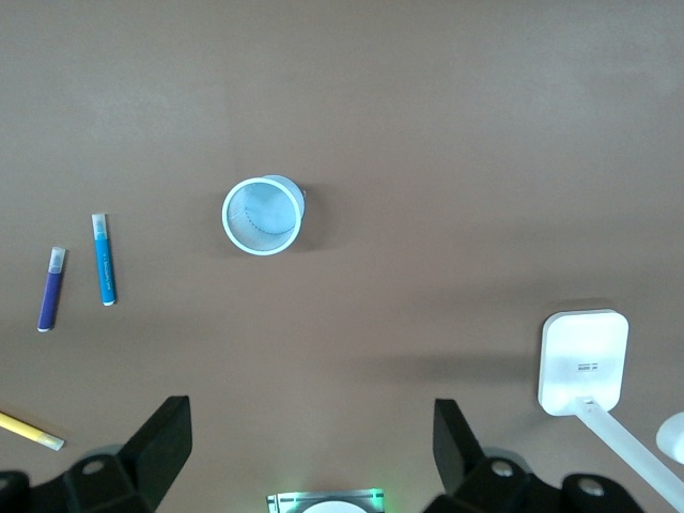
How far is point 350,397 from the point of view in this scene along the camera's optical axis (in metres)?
0.643

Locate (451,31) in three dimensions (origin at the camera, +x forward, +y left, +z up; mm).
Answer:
(511, -133, 282)

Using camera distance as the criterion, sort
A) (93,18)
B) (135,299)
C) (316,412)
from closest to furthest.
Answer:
1. (93,18)
2. (135,299)
3. (316,412)

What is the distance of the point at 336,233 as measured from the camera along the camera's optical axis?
0.576 meters

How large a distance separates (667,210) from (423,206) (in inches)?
13.34

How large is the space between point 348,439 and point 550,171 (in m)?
0.502

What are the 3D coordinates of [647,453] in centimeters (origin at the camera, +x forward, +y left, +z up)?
(49.5, -36.5, -23.6)

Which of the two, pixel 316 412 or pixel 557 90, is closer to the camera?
pixel 557 90

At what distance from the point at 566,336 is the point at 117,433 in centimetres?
71.4

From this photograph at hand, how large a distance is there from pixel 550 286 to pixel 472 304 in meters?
0.115

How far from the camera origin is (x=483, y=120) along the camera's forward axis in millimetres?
538

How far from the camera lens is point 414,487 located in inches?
27.05

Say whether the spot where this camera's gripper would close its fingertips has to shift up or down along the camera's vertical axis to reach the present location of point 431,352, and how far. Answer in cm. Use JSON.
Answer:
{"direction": "down", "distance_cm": 8.2}

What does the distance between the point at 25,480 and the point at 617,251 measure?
0.672 meters

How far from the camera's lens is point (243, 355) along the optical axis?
24.58 inches

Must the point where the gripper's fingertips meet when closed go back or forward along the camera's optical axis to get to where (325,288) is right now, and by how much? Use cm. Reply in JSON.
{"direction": "forward", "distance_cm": 43.3}

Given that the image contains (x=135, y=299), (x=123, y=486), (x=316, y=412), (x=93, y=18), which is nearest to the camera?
(x=123, y=486)

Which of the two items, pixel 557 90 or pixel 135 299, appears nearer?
pixel 557 90

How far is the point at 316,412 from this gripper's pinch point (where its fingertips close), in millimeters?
520

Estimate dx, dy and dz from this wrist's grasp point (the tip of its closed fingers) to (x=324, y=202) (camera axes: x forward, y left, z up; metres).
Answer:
(0.402, 0.017, 0.136)

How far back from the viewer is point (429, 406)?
647 millimetres

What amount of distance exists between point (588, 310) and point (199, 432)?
0.628 metres

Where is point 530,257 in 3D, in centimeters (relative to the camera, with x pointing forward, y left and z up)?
(58.5, -26.4, 0.2)

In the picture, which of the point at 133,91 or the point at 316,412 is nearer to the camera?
the point at 133,91

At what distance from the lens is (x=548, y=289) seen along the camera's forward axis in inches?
23.51

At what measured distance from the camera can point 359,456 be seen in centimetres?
67.1

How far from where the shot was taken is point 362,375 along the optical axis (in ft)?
2.076
